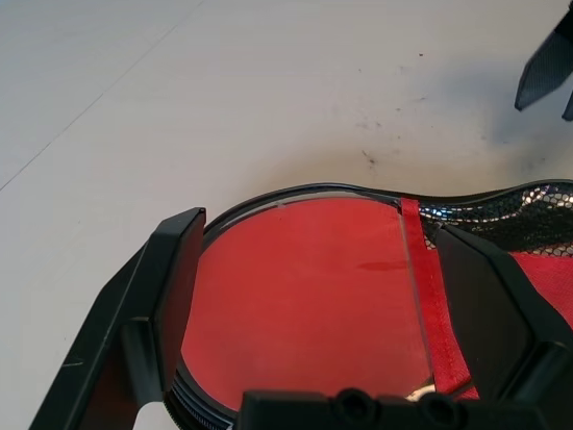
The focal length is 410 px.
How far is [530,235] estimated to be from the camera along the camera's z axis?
247 millimetres

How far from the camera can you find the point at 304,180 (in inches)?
13.31

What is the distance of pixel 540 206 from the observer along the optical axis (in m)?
0.250

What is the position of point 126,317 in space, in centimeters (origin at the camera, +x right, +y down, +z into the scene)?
(-3.1, 2.0, 8.0)

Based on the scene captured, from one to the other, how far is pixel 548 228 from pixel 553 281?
3.4 cm

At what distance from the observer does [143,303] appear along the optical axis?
0.273ft

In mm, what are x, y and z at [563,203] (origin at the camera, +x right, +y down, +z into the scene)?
(168, -7, 248)

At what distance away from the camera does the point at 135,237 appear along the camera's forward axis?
32.7cm

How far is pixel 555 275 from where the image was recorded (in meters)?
0.234

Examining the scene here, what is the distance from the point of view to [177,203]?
1.132 ft

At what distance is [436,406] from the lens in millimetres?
62

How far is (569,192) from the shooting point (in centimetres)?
24.8

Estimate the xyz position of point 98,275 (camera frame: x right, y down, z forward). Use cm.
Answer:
(-14.1, 4.5, 30.7)
